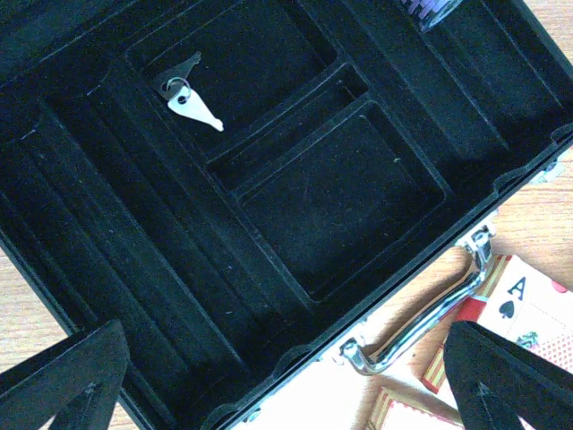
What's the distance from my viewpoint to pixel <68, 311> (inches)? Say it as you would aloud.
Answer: six inches
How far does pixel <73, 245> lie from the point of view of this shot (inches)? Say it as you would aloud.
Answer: seven inches
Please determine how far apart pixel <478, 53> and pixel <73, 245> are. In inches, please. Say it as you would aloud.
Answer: ten inches
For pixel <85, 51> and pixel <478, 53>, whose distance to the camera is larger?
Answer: pixel <478, 53>
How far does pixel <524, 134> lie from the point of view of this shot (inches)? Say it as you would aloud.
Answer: eight inches
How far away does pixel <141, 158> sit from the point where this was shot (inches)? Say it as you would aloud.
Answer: eight inches
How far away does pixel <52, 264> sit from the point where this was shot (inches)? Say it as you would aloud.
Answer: seven inches
